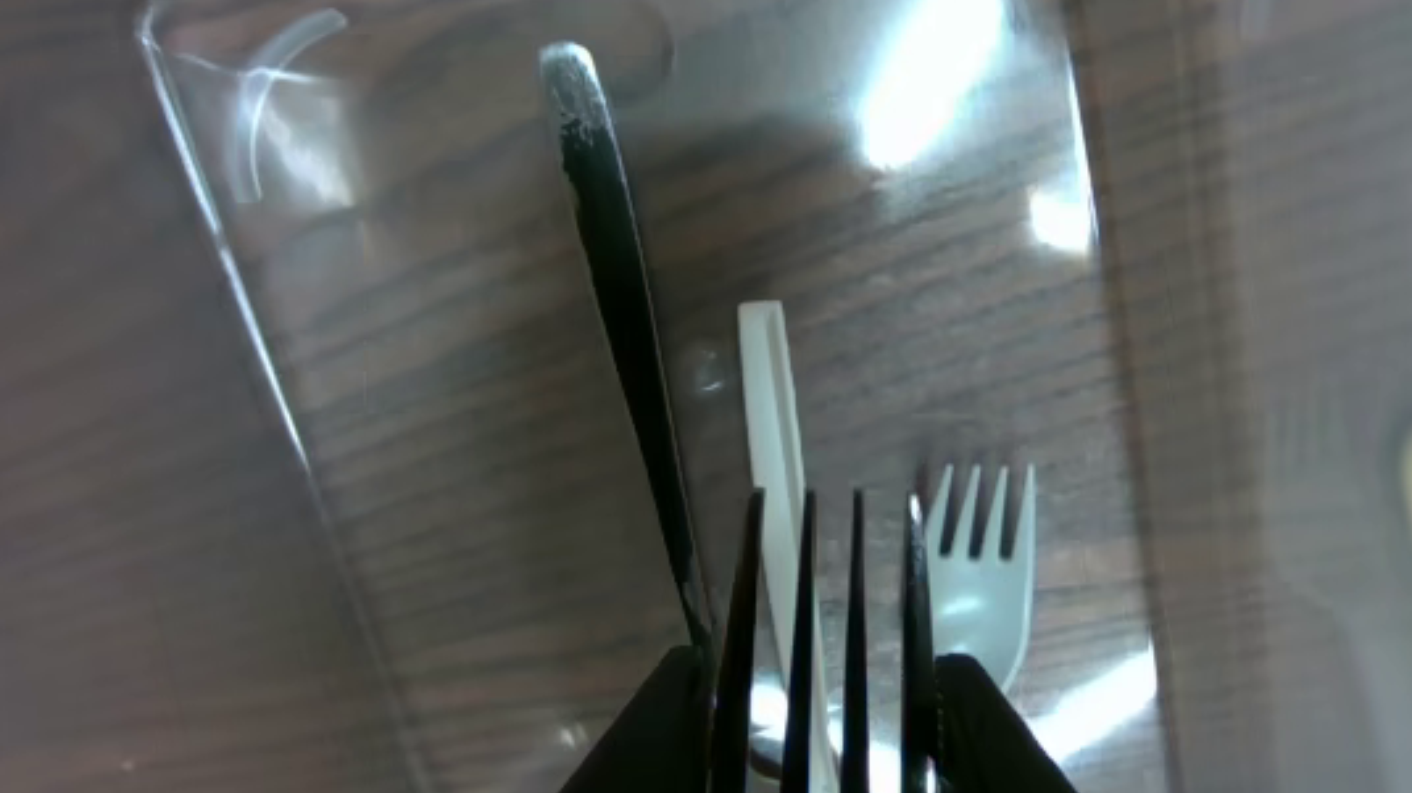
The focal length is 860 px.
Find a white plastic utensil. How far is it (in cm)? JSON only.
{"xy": [981, 583], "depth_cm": 17.5}
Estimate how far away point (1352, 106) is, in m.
0.162
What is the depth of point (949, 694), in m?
0.082
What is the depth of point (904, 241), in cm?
16.5
